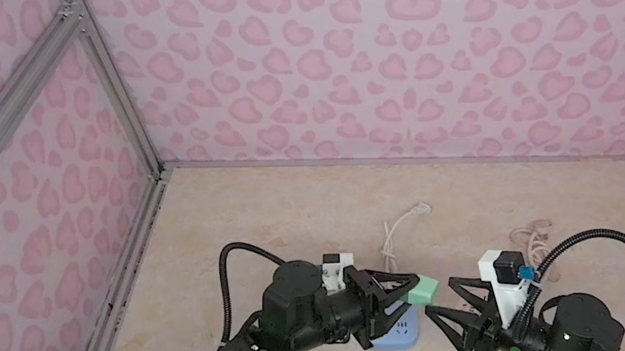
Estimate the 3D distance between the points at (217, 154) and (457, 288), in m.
0.74
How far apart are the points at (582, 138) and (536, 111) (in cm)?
14.3
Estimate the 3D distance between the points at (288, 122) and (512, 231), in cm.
53.5
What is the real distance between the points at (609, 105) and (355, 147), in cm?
56.4
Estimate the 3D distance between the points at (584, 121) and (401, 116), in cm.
40.7
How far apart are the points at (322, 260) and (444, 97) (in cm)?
52.3
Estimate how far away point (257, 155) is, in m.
1.25
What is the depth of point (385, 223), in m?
1.07
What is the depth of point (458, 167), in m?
1.22
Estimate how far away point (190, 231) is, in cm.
112.6
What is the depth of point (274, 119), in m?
1.17
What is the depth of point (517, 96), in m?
1.14
